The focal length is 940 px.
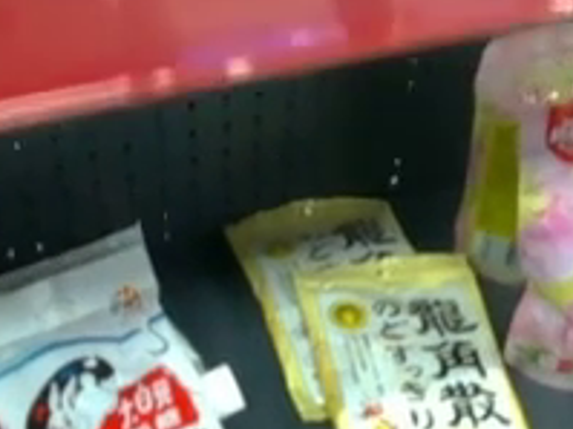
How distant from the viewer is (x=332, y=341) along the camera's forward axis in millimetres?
644

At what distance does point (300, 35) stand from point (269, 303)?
436mm

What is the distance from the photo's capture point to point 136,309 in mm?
632

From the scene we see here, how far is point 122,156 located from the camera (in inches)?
26.52

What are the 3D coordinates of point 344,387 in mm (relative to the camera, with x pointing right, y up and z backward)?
(37, -114, -618)

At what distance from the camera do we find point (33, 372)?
587 mm

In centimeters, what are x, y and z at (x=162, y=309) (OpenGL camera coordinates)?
(-9.1, -7.1, -69.1)

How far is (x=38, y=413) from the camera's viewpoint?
1.867ft

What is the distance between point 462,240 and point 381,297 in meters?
0.081

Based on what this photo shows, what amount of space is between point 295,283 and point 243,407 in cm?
10.3

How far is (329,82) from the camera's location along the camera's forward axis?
2.305ft

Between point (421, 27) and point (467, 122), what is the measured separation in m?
0.510

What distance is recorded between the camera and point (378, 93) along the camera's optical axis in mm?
725

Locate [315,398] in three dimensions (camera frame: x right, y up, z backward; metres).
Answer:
(0.019, -0.124, -0.631)

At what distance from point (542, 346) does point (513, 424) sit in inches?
2.35

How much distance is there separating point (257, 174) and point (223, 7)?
0.473 meters

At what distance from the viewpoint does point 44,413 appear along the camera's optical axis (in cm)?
56.9

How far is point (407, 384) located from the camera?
2.047 ft
